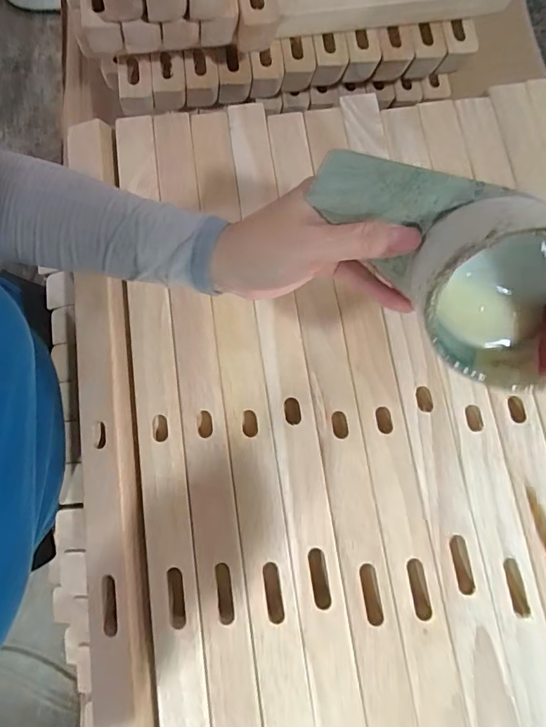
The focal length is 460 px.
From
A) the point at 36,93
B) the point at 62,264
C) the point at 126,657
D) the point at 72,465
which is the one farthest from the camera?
the point at 36,93

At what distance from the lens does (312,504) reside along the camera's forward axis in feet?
1.230

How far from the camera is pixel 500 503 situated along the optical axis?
0.397m

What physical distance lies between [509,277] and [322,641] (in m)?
0.274

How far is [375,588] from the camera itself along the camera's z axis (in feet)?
1.244

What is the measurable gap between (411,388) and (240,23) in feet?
1.089

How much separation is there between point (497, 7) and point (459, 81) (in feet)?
0.351

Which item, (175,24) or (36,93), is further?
(36,93)

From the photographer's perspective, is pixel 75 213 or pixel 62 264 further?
pixel 62 264

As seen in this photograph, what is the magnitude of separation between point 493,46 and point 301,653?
0.605 metres

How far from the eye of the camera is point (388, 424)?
0.384 meters

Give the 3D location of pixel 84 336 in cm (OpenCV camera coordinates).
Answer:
(-15.5, -2.5, 35.7)

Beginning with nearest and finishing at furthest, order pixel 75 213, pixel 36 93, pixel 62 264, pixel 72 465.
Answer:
pixel 75 213
pixel 62 264
pixel 72 465
pixel 36 93

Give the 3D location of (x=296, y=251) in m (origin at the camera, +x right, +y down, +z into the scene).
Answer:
(0.011, -0.063, 0.247)

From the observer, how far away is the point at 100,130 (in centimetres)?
35.9

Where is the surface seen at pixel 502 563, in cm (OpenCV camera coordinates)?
(15.7, 13.3, 39.5)

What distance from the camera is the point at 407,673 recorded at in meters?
0.379

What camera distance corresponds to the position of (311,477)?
37.6 cm

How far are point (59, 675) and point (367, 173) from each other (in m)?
1.419

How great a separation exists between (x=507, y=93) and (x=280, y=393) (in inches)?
13.39

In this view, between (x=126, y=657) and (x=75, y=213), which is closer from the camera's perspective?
(x=75, y=213)

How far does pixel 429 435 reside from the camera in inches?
15.32

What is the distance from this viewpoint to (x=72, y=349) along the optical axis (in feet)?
1.302
